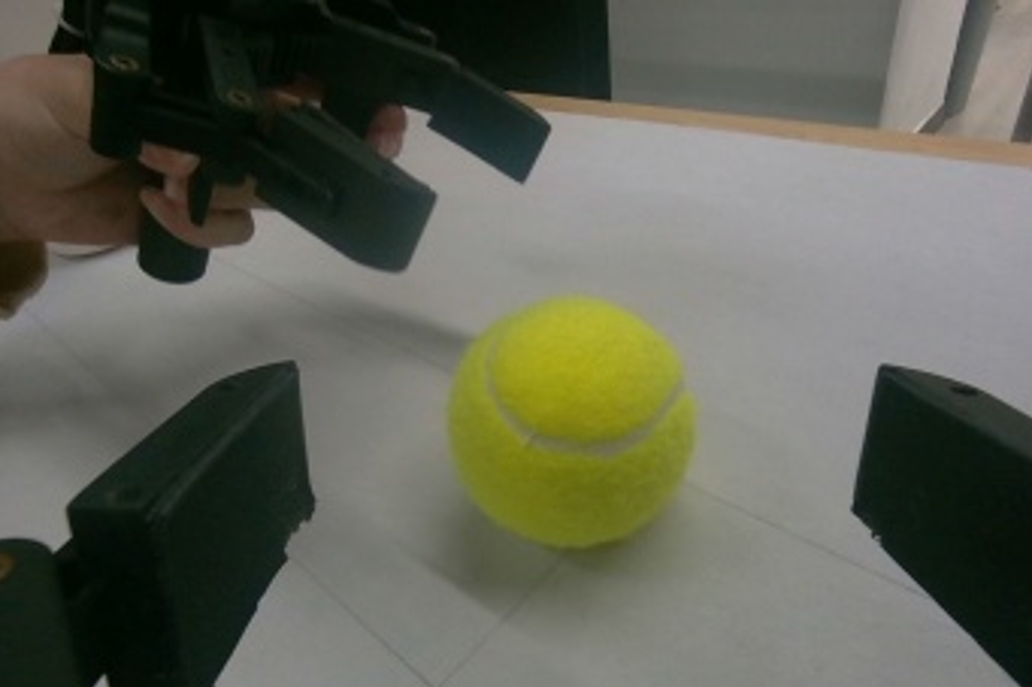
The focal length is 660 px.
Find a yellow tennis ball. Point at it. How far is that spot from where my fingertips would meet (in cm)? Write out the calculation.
Where the fingertips would meet: at (571, 401), depth ≈ 11.2 cm
Yellow tennis ball: at (570, 401), depth ≈ 15.1 cm
Ahead = object depth − fingertip depth = 15.1 − 11.2 = 3.9 cm
Right of the fingertips ≈ 0.3 cm
Down from the fingertips ≈ 0.2 cm
Straight-line distance = √(ahead² + right² + down²) = √(3.9² + 0.3² + 0.2²) = 3.9 cm
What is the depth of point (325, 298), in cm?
32.6
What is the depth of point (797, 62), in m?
1.60
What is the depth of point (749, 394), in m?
0.23
